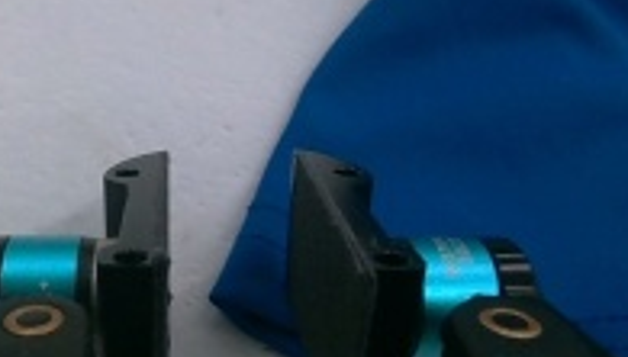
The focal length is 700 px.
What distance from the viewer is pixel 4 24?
0.13 m

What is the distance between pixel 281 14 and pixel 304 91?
0.069ft

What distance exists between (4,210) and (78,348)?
0.06 meters

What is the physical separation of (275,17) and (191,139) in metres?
0.04

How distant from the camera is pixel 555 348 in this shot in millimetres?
72

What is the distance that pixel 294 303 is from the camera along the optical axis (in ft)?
0.35

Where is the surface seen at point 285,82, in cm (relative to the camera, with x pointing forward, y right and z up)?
(14.1, -0.6, 1.9)

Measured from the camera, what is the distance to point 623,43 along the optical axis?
160 millimetres

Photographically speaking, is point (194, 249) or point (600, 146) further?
point (600, 146)

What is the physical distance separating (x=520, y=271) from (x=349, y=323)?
0.02 m

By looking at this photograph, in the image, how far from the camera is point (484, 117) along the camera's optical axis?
0.14 meters

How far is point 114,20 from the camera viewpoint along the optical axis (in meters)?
0.14

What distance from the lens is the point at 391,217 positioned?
0.385ft

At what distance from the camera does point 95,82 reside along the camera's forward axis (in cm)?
12.8

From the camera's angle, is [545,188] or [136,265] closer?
[136,265]

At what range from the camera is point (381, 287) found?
7.4 centimetres

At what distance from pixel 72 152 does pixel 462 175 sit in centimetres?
6.8

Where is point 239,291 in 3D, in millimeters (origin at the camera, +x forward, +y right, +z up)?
(113, -12, -18)

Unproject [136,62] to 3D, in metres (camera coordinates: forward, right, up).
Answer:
(0.133, -0.034, 0.023)

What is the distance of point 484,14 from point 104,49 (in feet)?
0.25

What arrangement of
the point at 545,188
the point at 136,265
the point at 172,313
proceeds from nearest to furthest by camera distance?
the point at 136,265, the point at 172,313, the point at 545,188

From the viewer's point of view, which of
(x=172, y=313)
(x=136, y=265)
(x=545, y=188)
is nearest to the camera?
(x=136, y=265)
